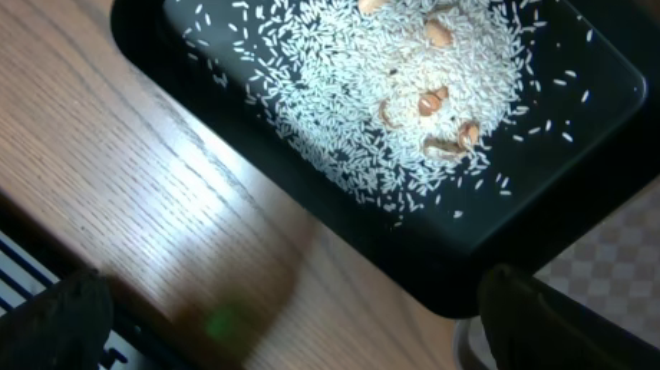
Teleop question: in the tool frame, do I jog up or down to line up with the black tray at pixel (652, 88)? down
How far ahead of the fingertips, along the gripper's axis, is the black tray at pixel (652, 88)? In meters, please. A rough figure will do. 0.17
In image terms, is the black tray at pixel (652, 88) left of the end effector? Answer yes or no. No
